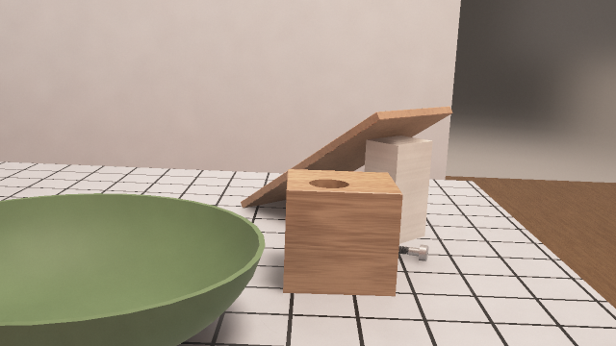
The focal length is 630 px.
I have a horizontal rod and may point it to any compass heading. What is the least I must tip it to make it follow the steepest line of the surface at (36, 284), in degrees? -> 29
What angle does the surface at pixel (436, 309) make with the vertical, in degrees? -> 90
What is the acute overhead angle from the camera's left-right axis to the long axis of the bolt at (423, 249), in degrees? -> 18
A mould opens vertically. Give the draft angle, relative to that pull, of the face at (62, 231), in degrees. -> 37
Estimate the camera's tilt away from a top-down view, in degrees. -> 78
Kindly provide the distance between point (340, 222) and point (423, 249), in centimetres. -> 9.8
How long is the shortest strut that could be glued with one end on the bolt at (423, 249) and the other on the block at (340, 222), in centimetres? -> 1.5
